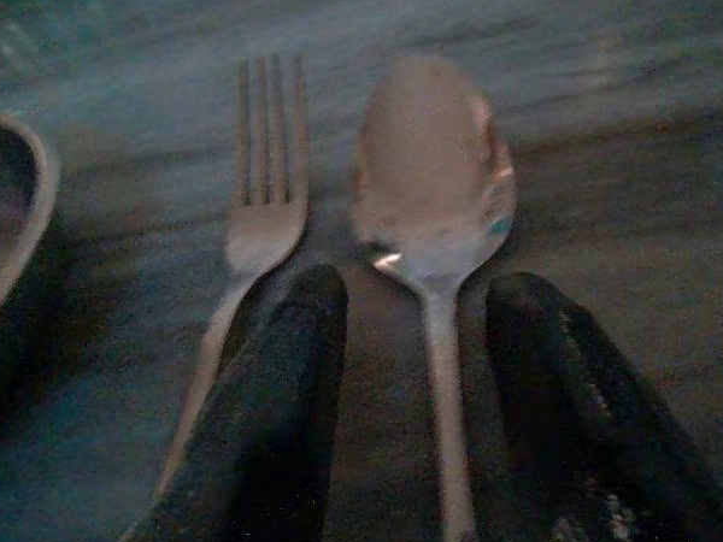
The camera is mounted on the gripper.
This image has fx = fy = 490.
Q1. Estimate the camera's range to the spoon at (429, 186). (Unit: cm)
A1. 11.9 centimeters.

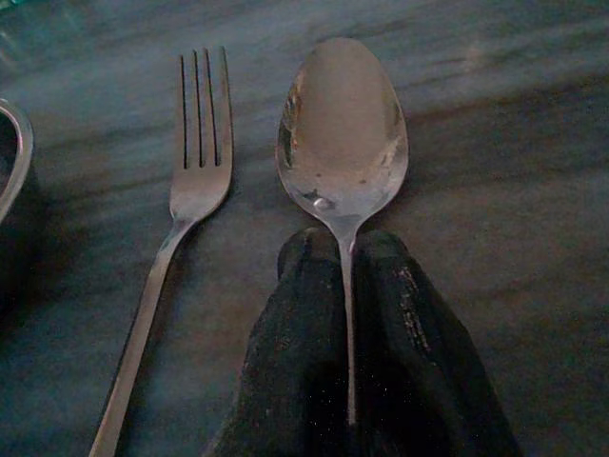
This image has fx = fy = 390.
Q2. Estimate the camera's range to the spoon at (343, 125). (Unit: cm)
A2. 12.4 centimeters.

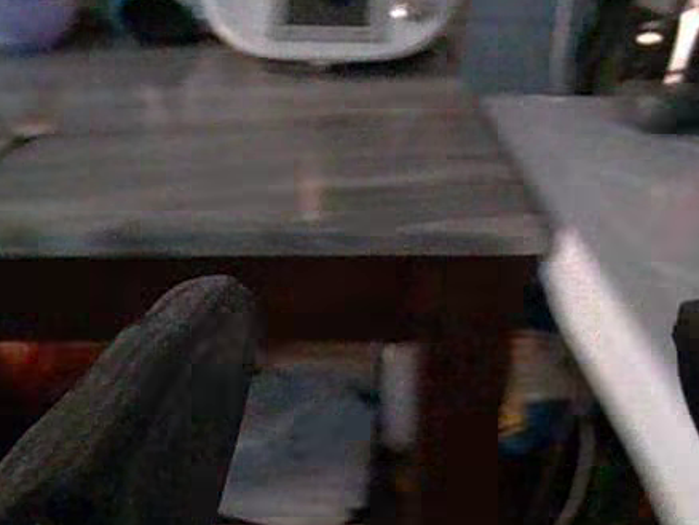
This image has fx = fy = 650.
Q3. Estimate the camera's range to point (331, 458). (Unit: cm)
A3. 81.3 centimeters.

